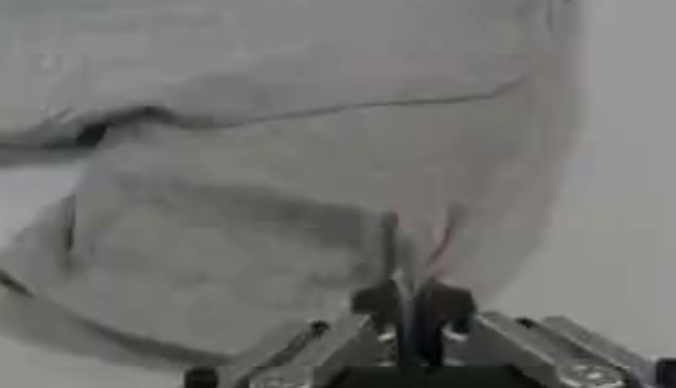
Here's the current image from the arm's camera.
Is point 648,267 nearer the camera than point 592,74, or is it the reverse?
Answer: point 648,267
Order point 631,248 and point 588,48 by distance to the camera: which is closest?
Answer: point 631,248
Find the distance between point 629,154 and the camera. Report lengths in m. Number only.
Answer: 0.284
